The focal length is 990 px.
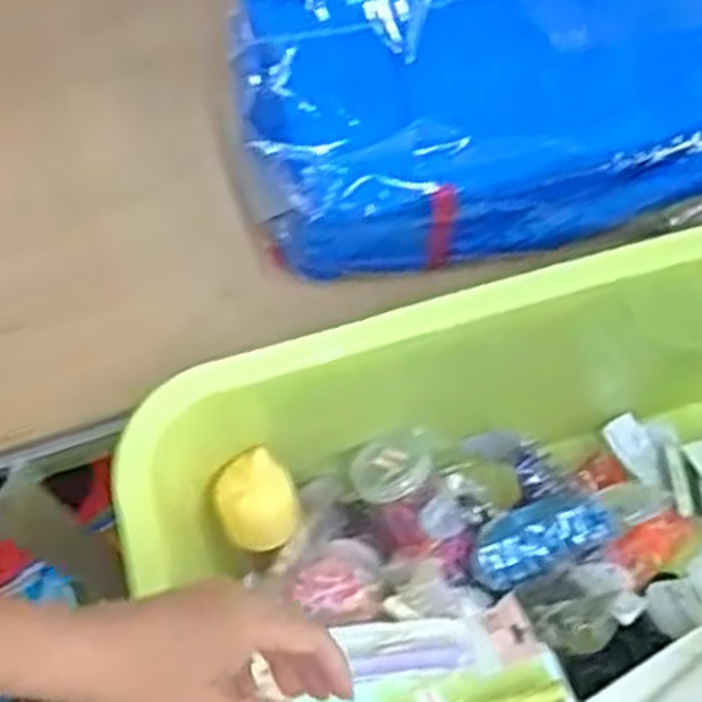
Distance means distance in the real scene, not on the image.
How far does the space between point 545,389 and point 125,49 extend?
0.39 meters

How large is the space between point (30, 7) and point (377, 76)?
271 mm

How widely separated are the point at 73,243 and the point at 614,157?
1.100ft

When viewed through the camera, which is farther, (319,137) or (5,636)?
(319,137)

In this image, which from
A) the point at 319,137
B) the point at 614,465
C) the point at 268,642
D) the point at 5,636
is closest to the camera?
the point at 5,636

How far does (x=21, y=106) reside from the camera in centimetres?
67.1

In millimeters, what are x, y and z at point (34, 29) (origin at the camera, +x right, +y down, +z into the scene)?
(-218, -221, 685)

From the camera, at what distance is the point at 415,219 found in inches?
21.89

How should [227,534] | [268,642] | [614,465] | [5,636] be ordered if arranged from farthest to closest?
1. [614,465]
2. [227,534]
3. [268,642]
4. [5,636]

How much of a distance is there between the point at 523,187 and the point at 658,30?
133 millimetres

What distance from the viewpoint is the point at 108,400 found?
0.59 metres

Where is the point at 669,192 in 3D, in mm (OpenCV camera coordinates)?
(187, -93, 587)

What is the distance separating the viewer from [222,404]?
558 millimetres

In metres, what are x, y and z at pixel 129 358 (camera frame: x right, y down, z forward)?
(-0.133, 0.005, 0.596)

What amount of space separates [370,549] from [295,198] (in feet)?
0.89

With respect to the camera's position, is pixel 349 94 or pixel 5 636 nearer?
pixel 5 636

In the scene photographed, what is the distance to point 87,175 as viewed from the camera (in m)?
0.65

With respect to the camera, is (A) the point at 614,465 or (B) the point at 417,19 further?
(A) the point at 614,465

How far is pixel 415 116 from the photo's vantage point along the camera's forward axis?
1.884 ft

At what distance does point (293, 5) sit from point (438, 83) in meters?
0.10

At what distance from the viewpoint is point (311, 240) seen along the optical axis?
56.8cm

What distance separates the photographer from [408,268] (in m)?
0.59

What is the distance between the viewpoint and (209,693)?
417 mm
